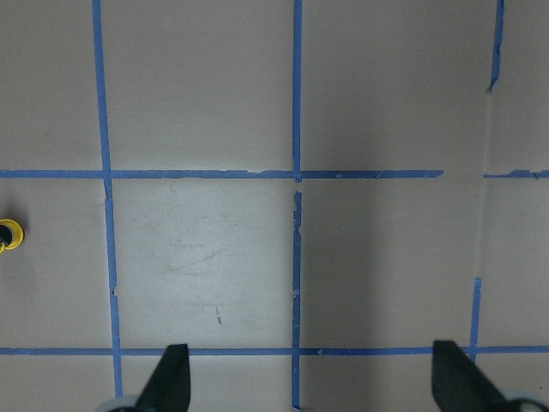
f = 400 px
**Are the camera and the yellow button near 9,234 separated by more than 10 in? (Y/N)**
Y

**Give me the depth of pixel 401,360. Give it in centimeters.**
54.0 cm

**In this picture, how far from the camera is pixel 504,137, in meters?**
0.500 m

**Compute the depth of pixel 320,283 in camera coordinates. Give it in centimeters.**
52.4 cm

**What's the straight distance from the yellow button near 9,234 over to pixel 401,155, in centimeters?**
49.7 cm

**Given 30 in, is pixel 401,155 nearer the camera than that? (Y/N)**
Y

